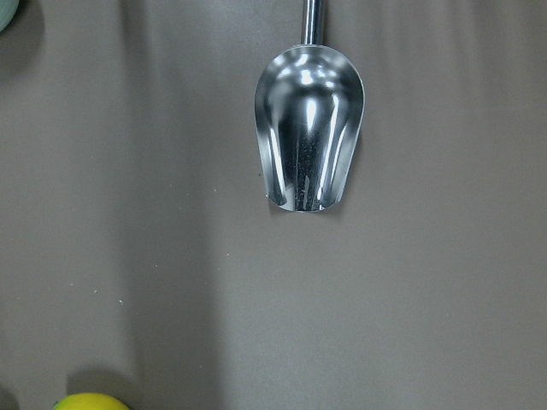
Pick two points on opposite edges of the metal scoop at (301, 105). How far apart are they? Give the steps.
Real size ≈ 9.4 cm
Opposite edges: (255, 105), (363, 105)
Apparent size = 363 - 255 = 108 px
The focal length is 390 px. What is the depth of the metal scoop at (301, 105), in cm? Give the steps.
Depth = focal length · real size / apparent size = 390 · 9.4 / 108 = 33.9 cm
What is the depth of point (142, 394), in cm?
38.2
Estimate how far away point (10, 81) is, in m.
0.388
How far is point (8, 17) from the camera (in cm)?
35.9
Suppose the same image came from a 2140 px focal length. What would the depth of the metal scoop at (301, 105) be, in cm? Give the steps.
Depth = focal length · real size / apparent size = 2140 · 9.4 / 108 = 186.3 cm
